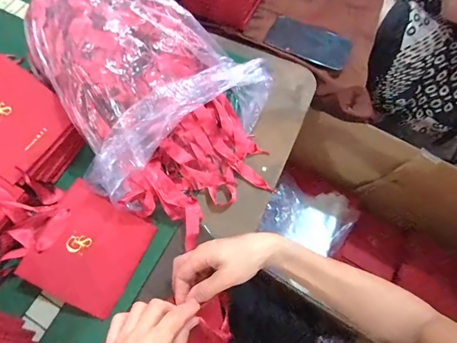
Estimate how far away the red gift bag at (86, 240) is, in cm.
45.5
